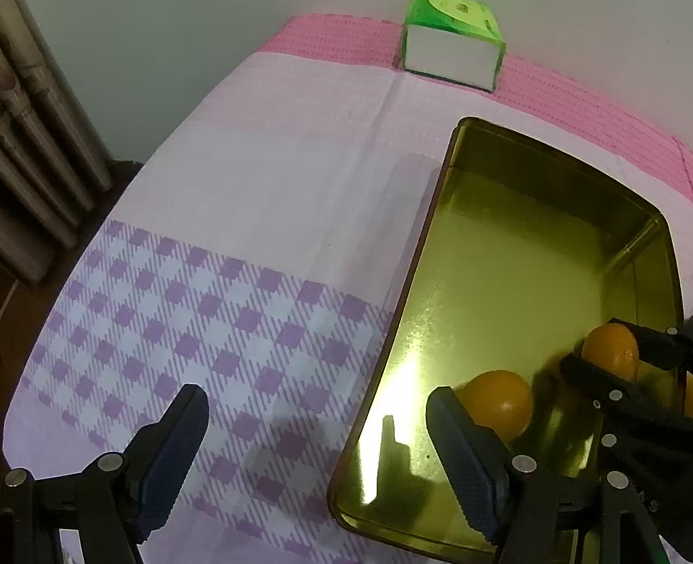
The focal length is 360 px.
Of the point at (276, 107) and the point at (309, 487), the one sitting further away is the point at (276, 107).
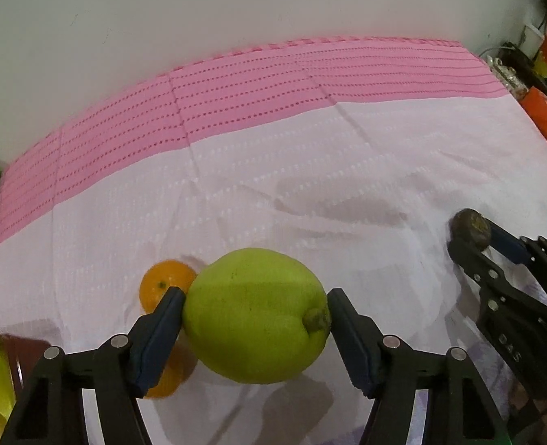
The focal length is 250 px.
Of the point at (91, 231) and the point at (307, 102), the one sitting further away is the point at (307, 102).
